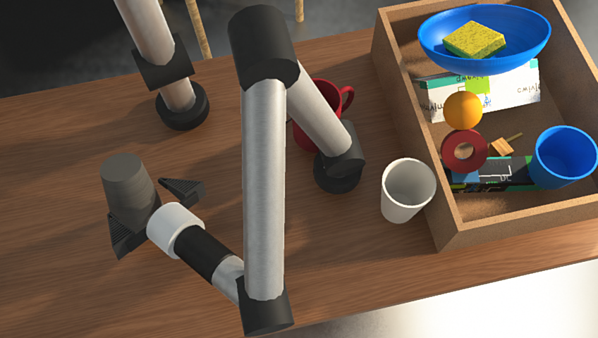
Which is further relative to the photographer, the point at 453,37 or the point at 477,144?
the point at 453,37

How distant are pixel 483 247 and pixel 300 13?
49.09 inches

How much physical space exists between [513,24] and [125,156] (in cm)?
66.0

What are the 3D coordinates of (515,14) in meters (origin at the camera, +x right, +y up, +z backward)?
(0.361, 0.259, -0.839)

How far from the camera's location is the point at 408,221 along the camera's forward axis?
0.819m

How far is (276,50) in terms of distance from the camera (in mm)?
477

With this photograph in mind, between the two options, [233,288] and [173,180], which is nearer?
[233,288]

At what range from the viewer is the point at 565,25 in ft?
2.709

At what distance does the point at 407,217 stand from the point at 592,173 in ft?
1.086

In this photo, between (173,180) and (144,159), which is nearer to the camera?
(173,180)

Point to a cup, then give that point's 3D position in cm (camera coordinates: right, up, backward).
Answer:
(406,189), at (17.5, -3.4, -81.7)

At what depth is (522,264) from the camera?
78.6 centimetres

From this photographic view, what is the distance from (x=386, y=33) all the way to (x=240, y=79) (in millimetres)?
414

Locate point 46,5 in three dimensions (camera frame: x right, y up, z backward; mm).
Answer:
(-954, 618, -1902)

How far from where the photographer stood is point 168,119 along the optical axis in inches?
34.15

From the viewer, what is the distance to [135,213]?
735 millimetres

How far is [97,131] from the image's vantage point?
0.900 metres

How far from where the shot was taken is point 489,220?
2.270 feet
